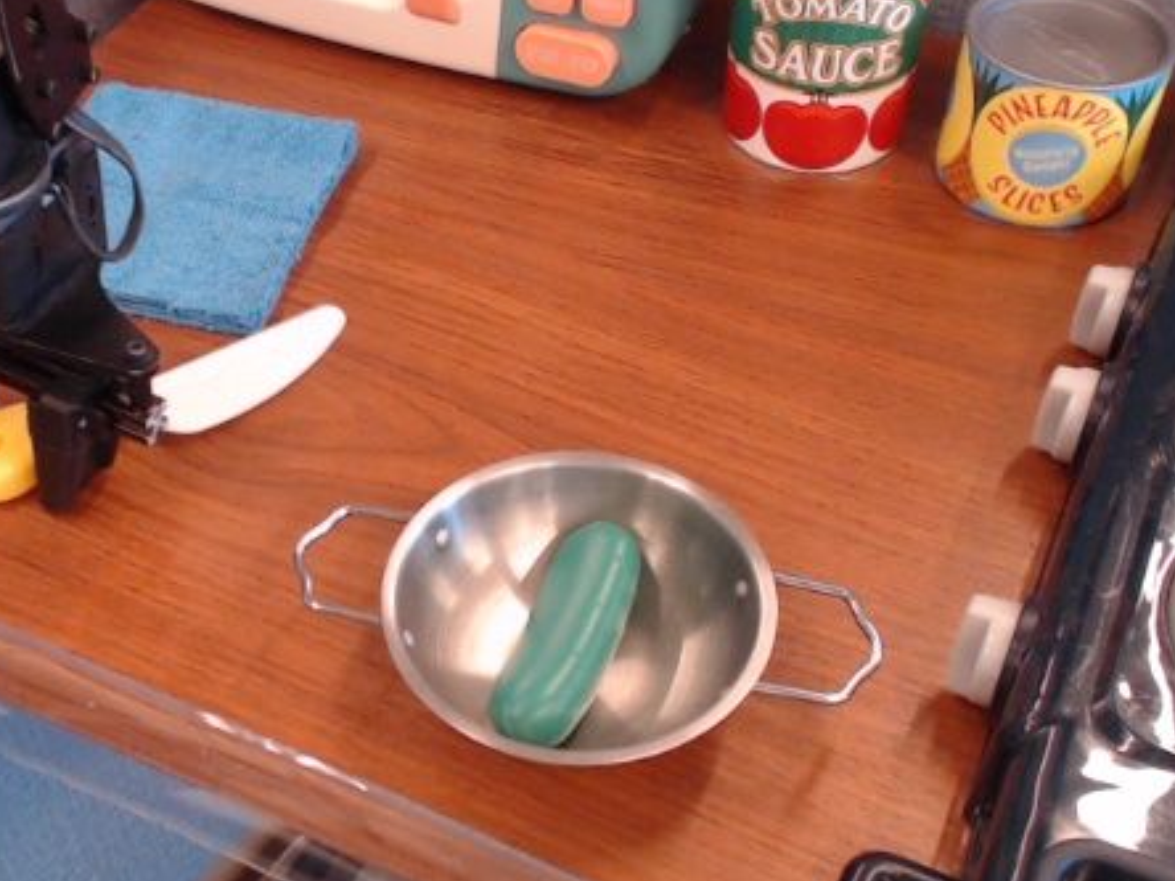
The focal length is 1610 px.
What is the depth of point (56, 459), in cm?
44.4
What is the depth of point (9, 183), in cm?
39.8
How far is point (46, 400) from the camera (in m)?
0.43
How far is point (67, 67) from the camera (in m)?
0.40
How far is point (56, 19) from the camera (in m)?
0.38
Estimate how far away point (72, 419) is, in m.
0.43
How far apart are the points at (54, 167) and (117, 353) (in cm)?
5.0
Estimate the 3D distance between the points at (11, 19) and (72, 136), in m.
0.06
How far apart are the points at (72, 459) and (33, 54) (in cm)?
11.7
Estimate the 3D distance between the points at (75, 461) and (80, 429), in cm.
1.2
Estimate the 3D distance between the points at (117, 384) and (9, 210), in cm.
6.4
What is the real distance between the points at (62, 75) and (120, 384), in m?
0.09
